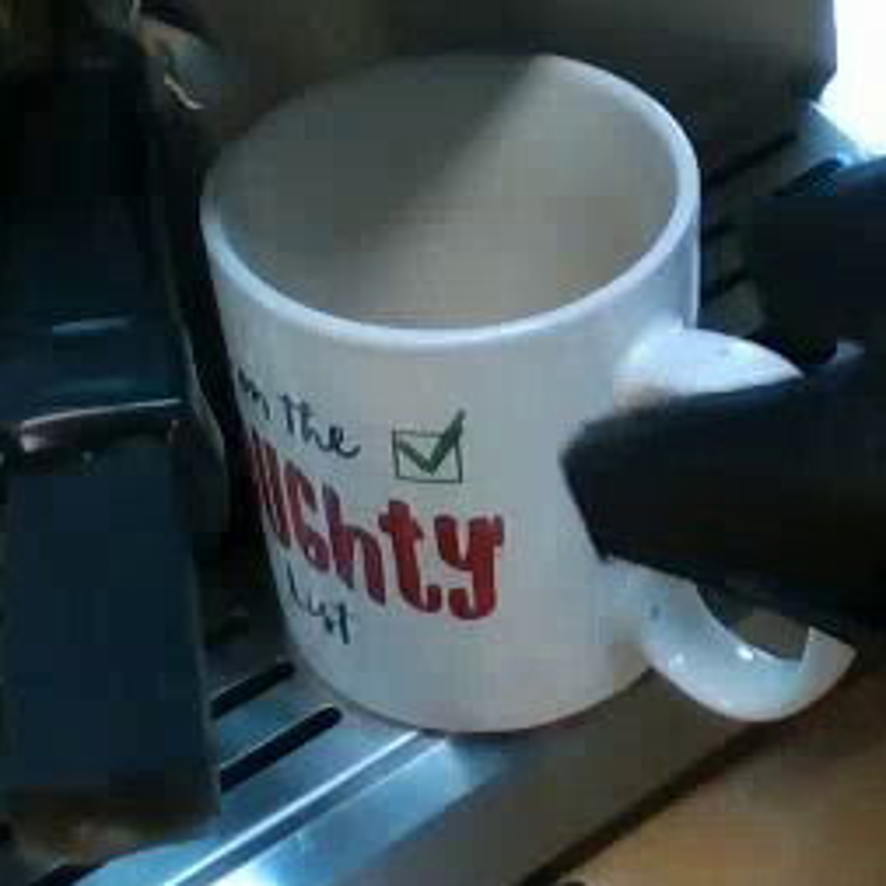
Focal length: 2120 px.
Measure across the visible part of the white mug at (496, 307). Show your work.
Real size: about 11.8 cm
Edges: (446, 59), (579, 711)
Size in the image = sqrt((579 - 446)^2 + (711 - 59)^2) = 665 px
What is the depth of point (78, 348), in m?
0.242
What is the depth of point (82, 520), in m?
0.228
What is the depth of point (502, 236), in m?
0.387
